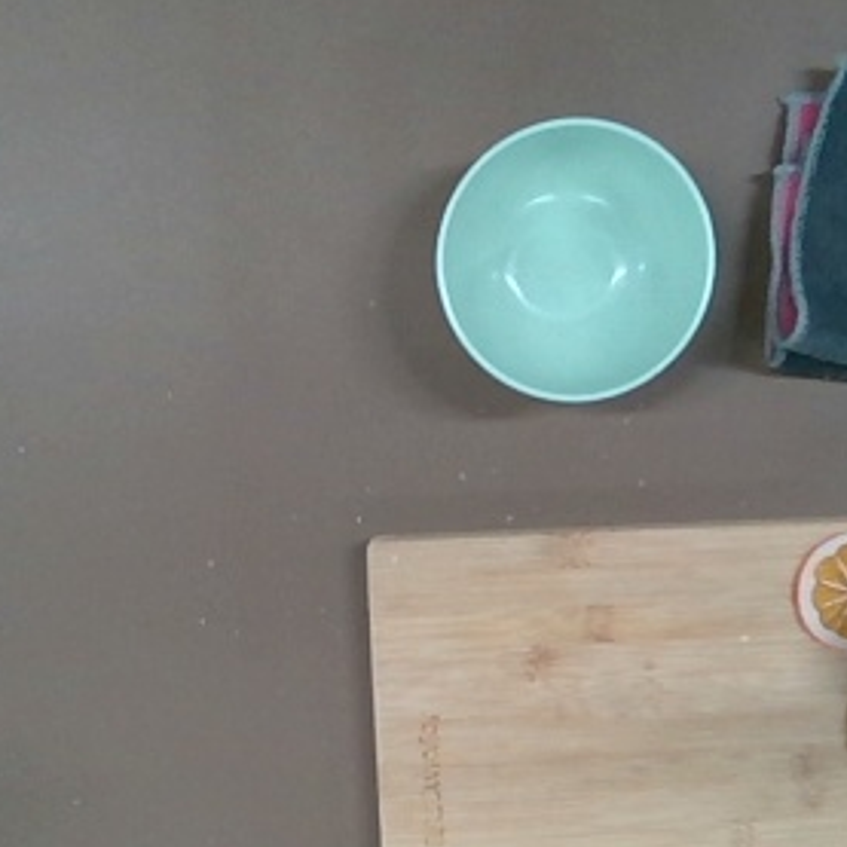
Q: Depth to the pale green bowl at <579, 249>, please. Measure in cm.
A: 54.6cm
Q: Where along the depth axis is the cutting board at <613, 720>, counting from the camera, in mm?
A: 581mm
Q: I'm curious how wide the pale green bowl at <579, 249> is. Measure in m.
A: 0.119m
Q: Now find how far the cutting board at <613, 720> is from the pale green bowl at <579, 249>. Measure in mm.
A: 227mm
